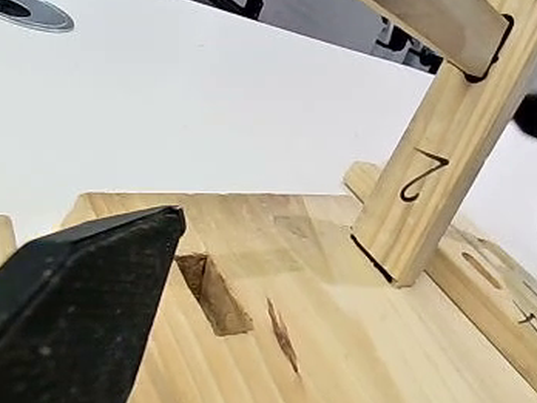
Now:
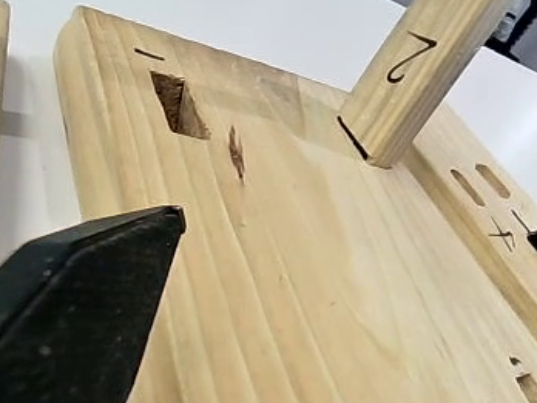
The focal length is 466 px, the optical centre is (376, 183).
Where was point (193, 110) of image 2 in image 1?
[224, 288]
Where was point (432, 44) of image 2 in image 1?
[444, 162]
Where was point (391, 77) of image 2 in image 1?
[404, 196]
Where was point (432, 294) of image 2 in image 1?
out of view
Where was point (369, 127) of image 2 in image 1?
[390, 248]
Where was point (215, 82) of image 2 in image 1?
[235, 243]
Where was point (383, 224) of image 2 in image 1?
[432, 366]
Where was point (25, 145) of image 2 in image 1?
hidden
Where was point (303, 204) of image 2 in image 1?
[359, 377]
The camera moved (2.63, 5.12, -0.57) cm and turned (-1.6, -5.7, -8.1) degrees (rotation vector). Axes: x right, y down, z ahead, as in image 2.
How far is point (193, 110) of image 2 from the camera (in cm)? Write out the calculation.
Same point in image 1: (224, 288)
Lens distortion: small
With the camera's turn undone = (224, 288) rotated by (1.6, 5.7, 8.1) degrees = (263, 253)
Shift in y = 253 − 110 = 143 px
Pixels from centre = 253 − 183 = 70 px
Depth = (focal length × move down − pixels from centre × move ahead) ÷ shift = (466 × 5.12 − 70 × (-0.57)) ÷ 143 = (2385.92 − (-39.9)) ÷ 143 = 2425.82 ÷ 143 = 17.0 cm
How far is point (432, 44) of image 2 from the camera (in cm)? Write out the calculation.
Same point in image 1: (444, 162)
Lens distortion: small
With the camera's turn undone = (444, 162) rotated by (1.6, 5.7, 8.1) degrees = (495, 162)
Shift in y = 162 − 44 = 118 px
Pixels from centre = 162 − 183 = -21 px
Depth = (focal length × move down − pixels from centre × move ahead) ÷ shift = (466 × 5.12 − (-21) × (-0.57)) ÷ 118 = (2385.92 − 11.97) ÷ 118 = 2373.95 ÷ 118 = 20.1 cm
